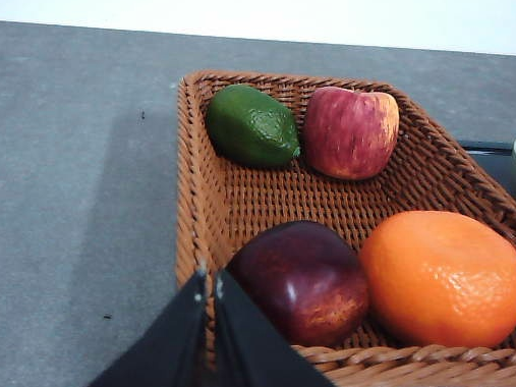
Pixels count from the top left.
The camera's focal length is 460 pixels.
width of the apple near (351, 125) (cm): 6.7
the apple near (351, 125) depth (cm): 33.2
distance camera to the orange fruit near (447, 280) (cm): 20.8
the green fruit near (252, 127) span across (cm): 5.7
